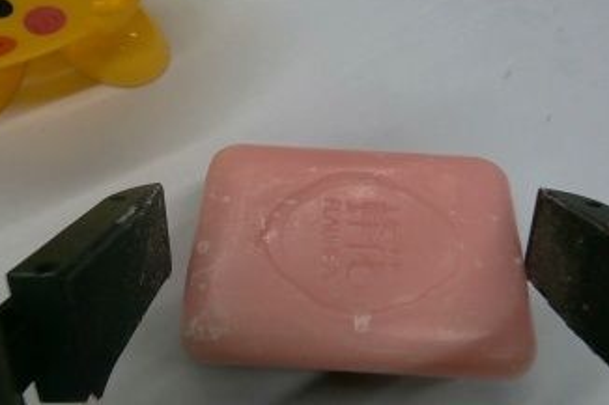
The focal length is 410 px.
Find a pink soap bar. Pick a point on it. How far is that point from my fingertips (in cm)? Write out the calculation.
Where the fingertips would meet: pixel (341, 208), depth ≈ 11.4 cm
Pink soap bar: pixel (357, 275), depth ≈ 7.6 cm
Ahead = object depth − fingertip depth = 7.6 − 11.4 = -3.8 cm
Right of the fingertips ≈ 0.0 cm
Down from the fingertips ≈ 1.0 cm
Distance = √(ahead² + right² + down²) = √((-3.8)² + 0.0² + 1.0²) = 3.9 cm
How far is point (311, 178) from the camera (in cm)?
8.7
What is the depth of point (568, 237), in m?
0.077
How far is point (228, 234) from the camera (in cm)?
7.9
